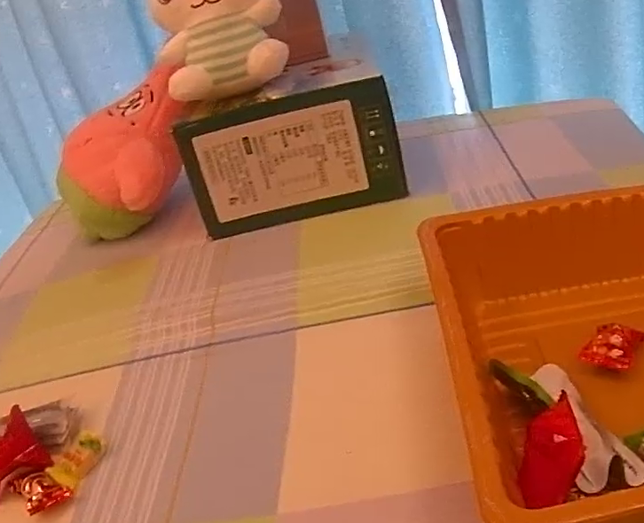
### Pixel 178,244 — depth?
From where the picture was taken, pixel 178,244 is about 68.0 cm away.

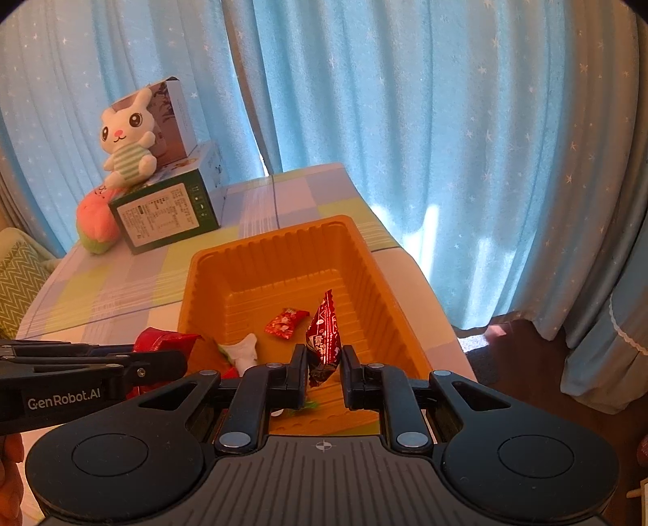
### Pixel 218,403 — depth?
From where the picture was taken, pixel 218,403 is about 8.1 cm away.

